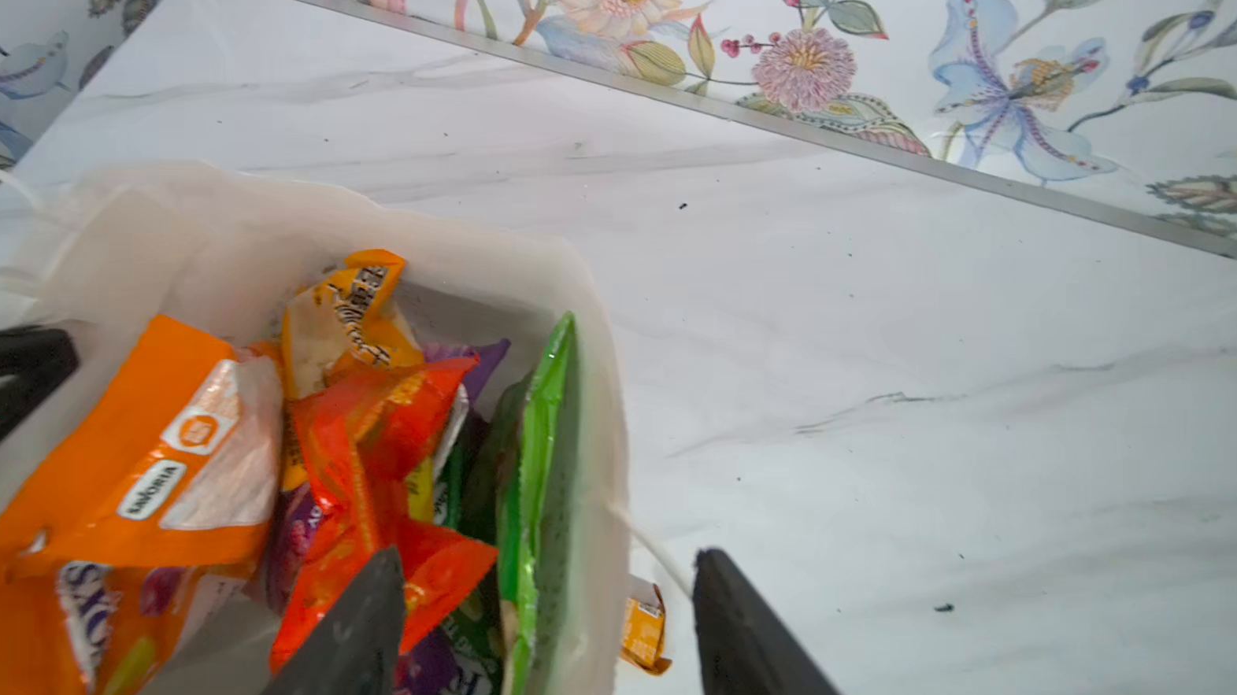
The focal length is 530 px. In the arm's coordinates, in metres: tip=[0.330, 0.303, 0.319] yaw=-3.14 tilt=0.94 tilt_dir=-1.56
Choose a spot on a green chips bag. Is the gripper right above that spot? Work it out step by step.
Green chips bag: pixel (538, 482)
Going straight down, the gripper lands at: (539, 571)
Offset right in the picture ≈ 0.000 m
Offset up in the picture ≈ 0.027 m
Picture right, in the arm's axes = (cos(yaw), sin(yaw)) = (cos(-3.14), sin(-3.14)) = (-1.000, -0.002)
Picture up, in the arm's axes = (-sin(yaw), cos(yaw)) = (0.002, -1.000)
Move = offset right · picture right + offset up · picture up = 0.000 · (-1.000, -0.002) + 0.027 · (0.002, -1.000) = (0.000, -0.027) m
Target = tip + move = (0.330, 0.303) + (0.000, -0.027) = (0.330, 0.276) m
Length of the move = √(0.000² + (-0.027)²) = 0.027 m
Lined up (within 0.02 m)? 0.027 ≥ 0.02, so no
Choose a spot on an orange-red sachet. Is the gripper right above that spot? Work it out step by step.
Orange-red sachet: pixel (379, 468)
Going straight down, the gripper lands at: (539, 571)
Offset right in the picture ≈ -0.051 m
Offset up in the picture ≈ 0.028 m
Picture right, in the arm's axes = (cos(yaw), sin(yaw)) = (cos(-3.14), sin(-3.14)) = (-1.000, -0.002)
Picture up, in the arm's axes = (-sin(yaw), cos(yaw)) = (0.002, -1.000)
Move = offset right · picture right + offset up · picture up = -0.051 · (-1.000, -0.002) + 0.028 · (0.002, -1.000) = (0.051, -0.028) m
Target = tip + move = (0.330, 0.303) + (0.051, -0.028) = (0.381, 0.275) m
Length of the move = √(0.051² + (-0.028)²) = 0.058 m
Lined up (within 0.02 m)? 0.058 ≥ 0.02, so no
